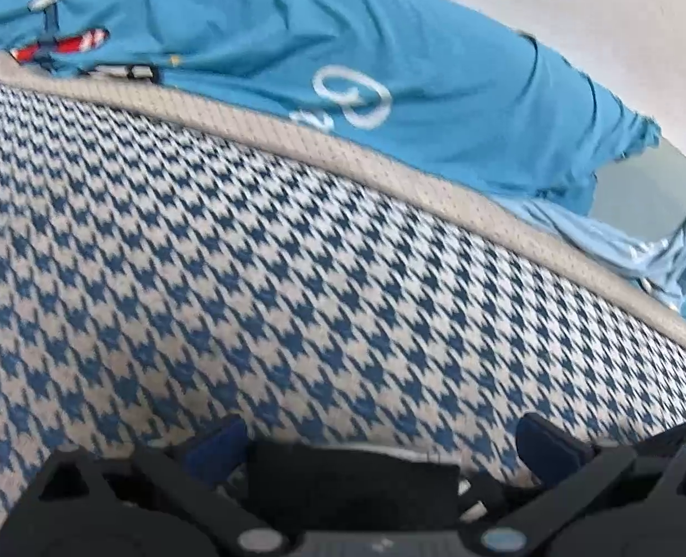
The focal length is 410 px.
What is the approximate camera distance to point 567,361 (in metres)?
0.287

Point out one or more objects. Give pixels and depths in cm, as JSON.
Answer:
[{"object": "blue sheet", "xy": [273, 34], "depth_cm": 32.3}]

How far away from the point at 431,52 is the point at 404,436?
31.4cm

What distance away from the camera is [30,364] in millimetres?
178

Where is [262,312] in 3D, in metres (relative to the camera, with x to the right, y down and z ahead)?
(-0.048, 0.020, 0.246)

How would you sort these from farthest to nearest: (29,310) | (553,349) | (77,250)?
(553,349) > (77,250) > (29,310)

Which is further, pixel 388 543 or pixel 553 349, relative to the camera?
pixel 553 349

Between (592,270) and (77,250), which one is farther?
(592,270)

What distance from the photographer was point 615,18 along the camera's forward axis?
0.309 m

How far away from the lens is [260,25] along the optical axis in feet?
1.064

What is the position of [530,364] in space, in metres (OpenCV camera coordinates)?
(0.137, 0.061, 0.275)

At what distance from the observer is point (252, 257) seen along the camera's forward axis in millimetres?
269

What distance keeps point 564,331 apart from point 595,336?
4.1 cm

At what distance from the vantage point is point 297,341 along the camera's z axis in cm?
23.9

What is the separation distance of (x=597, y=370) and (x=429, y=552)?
0.312 m

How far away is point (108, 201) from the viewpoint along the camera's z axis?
0.869 ft

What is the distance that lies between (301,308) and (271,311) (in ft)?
0.061

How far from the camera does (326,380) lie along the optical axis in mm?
228
